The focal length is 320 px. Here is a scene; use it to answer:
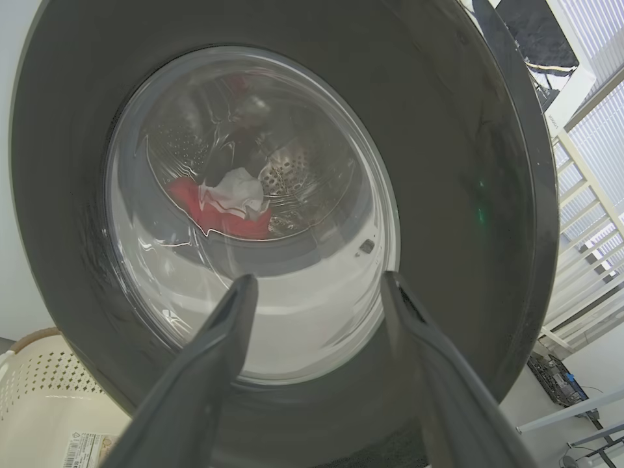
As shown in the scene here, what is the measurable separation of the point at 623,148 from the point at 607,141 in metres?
0.105

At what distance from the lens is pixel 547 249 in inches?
6.22

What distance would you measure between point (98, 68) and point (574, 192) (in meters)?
1.515

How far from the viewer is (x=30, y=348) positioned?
0.418m

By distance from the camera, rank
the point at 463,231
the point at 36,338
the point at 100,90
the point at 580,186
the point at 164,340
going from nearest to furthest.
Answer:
the point at 463,231
the point at 100,90
the point at 164,340
the point at 36,338
the point at 580,186

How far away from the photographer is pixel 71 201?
0.303 m

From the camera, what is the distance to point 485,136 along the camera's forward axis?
155 mm

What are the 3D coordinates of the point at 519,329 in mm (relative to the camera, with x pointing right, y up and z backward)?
(118, -54, -174)

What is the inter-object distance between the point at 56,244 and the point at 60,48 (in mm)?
177

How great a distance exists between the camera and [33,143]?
0.271 meters

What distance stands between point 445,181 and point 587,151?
4.708 feet

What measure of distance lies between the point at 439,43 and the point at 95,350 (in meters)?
0.386

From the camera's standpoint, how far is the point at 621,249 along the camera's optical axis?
1.403 metres

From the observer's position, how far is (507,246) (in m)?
0.165

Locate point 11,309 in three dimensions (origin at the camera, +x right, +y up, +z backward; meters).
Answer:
(-0.413, -0.103, -0.439)

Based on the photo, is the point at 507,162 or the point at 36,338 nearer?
the point at 507,162

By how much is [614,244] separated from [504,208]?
178.9 centimetres

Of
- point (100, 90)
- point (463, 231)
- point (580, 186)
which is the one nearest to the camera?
point (463, 231)

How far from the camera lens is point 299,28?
0.189 meters

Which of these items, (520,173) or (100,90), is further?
(100,90)

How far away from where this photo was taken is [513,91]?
0.143 m

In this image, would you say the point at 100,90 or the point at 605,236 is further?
the point at 605,236

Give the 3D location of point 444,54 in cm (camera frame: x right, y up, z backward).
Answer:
(6.6, 8.9, -15.1)
